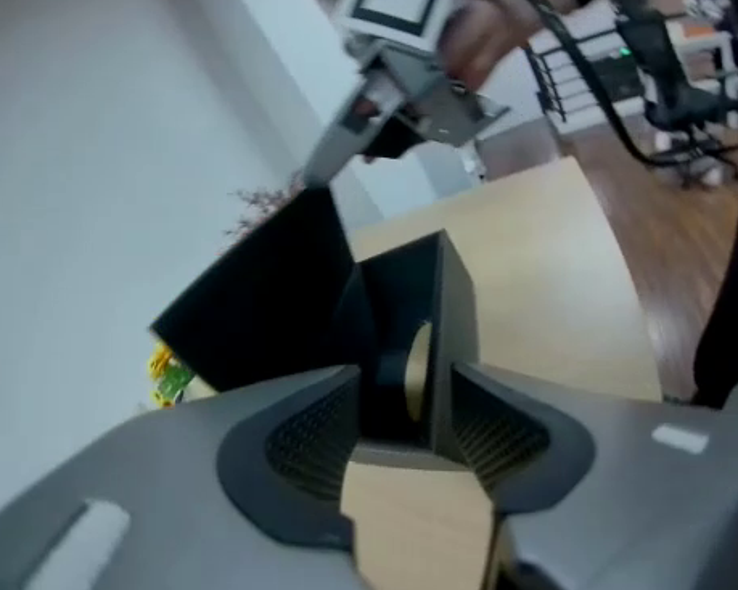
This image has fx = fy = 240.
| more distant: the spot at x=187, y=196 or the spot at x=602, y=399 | The spot at x=187, y=196. |
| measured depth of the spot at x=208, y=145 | 76 cm. |
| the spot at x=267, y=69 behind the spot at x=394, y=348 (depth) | 44 cm. |
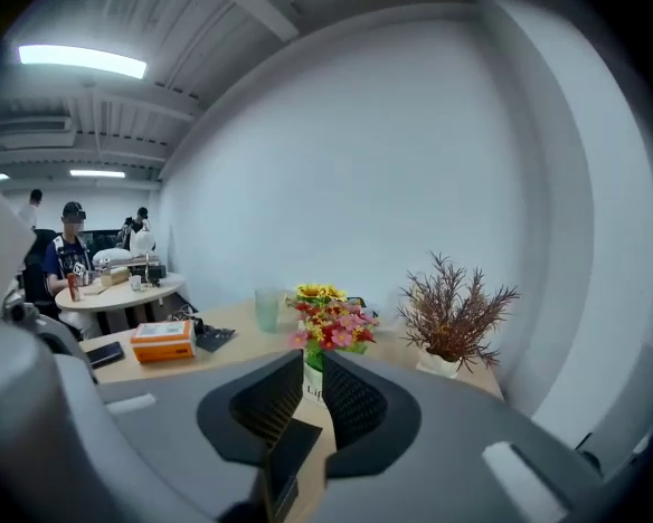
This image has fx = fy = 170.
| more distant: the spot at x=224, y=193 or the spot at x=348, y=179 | The spot at x=224, y=193. |
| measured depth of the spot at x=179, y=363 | 29 cm. |
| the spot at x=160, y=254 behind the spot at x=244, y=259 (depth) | 157 cm. |
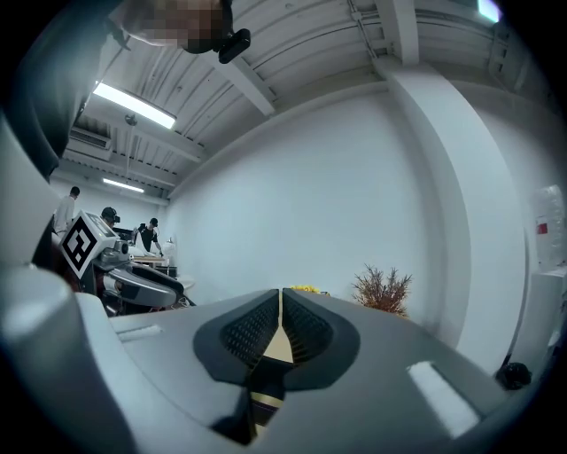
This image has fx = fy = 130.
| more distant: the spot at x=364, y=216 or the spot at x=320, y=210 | The spot at x=320, y=210. |
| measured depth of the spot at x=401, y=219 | 70 cm. |
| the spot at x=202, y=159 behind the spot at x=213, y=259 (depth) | 63 cm. |
